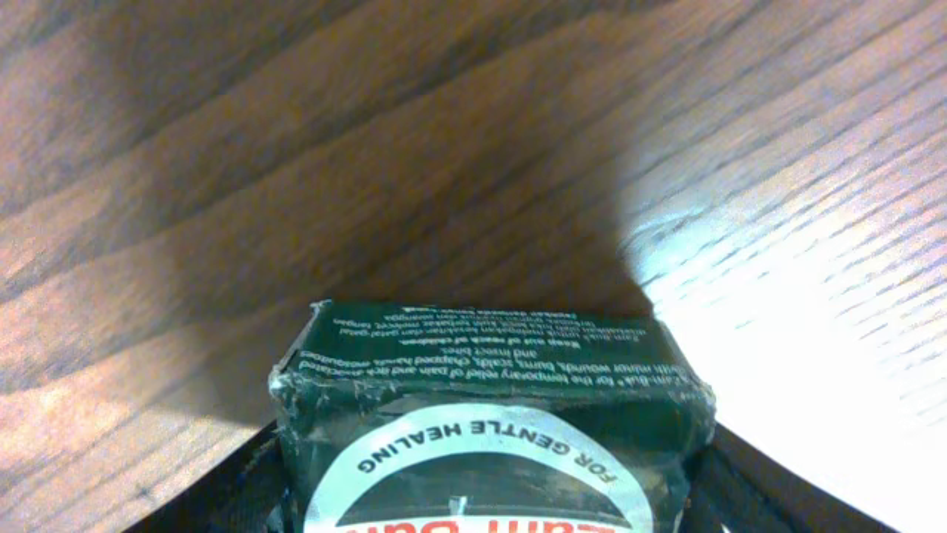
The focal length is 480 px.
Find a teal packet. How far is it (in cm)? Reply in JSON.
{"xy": [475, 421], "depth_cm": 6.5}
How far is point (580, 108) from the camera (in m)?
0.078
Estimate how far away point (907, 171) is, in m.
0.080
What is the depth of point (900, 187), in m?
0.081
